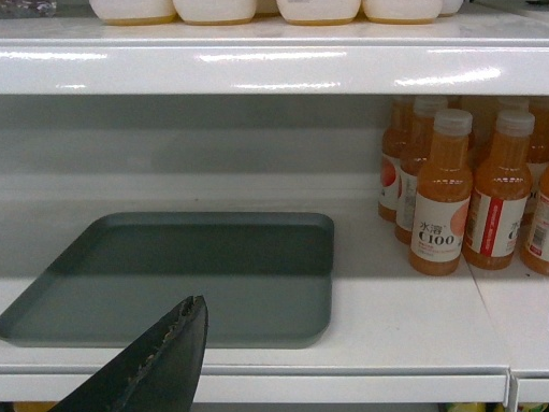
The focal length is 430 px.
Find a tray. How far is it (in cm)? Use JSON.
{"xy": [260, 267], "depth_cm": 53.3}
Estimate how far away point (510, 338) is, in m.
0.442
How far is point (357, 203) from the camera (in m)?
0.666
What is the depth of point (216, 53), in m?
0.252
